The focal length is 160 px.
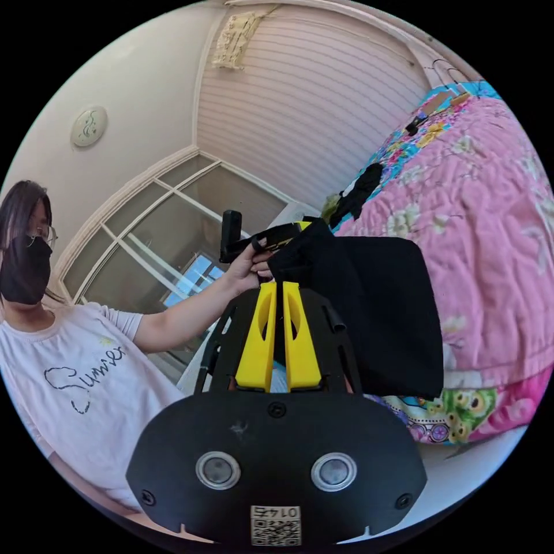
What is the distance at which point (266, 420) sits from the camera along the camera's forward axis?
0.041 meters

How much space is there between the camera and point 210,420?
4.0 cm

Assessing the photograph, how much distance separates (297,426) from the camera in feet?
0.130

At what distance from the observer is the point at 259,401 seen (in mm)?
47

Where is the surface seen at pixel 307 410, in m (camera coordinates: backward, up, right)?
(-0.044, -0.043, 0.011)

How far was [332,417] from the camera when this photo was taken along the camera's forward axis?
0.041 meters

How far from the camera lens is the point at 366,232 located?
37.64 inches

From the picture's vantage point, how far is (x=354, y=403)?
0.143 feet

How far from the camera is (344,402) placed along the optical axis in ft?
0.146

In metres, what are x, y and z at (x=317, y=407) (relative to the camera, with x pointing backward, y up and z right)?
(-0.044, -0.042, 0.015)

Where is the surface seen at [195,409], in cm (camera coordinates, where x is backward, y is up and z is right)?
(-4.3, -4.5, -2.8)

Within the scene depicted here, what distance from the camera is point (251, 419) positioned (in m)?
0.042
